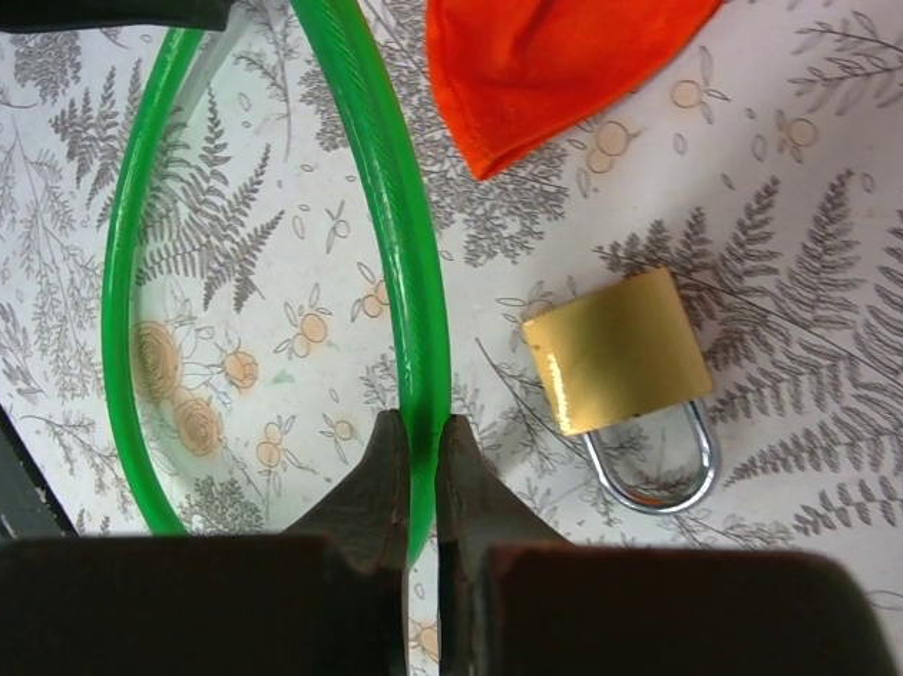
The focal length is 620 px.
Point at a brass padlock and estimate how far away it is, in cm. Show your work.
Position in the image: (614, 344)
Opposite edges: (592, 292), (676, 510)
Span in pixels = sqrt((676 - 592)^2 + (510 - 292)^2) = 234 px
True span ≈ 7.3 cm
Depth = focal length * true span / span in pixels = 620 * 7.3 / 234 = 19.3 cm
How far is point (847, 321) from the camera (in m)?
0.171
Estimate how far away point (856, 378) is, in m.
0.171
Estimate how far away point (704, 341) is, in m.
0.188
